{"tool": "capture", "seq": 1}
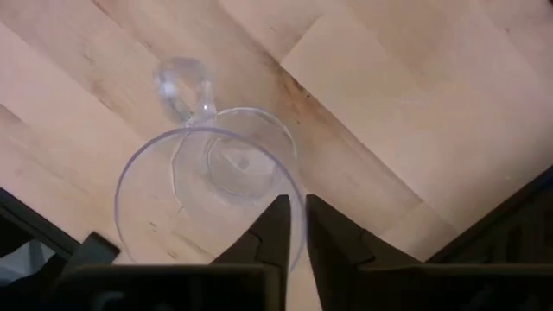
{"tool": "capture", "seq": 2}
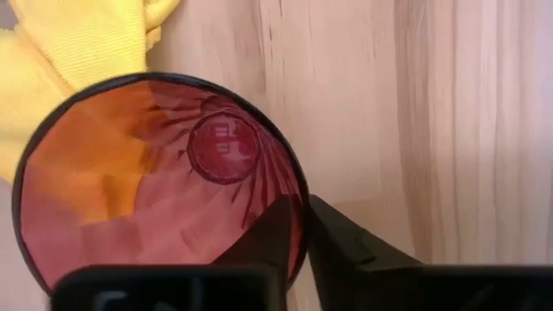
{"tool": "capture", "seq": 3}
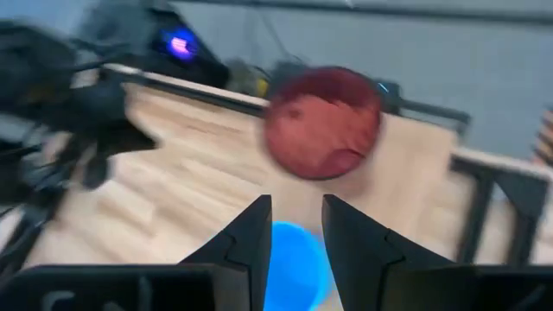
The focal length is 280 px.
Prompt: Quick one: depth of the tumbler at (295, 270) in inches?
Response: Around 9.5 inches

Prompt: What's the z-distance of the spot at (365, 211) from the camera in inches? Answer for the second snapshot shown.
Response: Around 10.1 inches

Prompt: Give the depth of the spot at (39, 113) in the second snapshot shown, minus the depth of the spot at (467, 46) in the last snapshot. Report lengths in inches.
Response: -47.6 inches

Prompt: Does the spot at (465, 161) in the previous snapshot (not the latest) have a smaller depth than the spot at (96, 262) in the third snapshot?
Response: Yep

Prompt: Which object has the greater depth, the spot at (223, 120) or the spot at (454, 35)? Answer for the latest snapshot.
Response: The spot at (454, 35)

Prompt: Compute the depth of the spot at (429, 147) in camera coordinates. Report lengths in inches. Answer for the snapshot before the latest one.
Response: Around 9.8 inches

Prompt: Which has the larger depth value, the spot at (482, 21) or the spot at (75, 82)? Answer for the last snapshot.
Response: The spot at (482, 21)

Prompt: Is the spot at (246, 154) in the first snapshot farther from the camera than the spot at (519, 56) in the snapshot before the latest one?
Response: Nope

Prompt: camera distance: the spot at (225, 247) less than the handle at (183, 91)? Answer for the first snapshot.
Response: Nope

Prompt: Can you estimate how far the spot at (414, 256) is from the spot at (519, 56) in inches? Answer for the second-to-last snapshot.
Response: Around 7.9 inches

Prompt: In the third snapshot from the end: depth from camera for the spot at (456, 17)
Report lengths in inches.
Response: Around 5.7 inches

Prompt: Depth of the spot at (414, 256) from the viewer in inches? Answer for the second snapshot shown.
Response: Around 10.5 inches

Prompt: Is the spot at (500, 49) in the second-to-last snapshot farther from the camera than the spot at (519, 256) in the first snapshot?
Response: Yep

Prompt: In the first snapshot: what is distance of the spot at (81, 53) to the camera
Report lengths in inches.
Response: Around 6.6 inches

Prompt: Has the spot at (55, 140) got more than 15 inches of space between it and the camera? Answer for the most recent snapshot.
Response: Yep

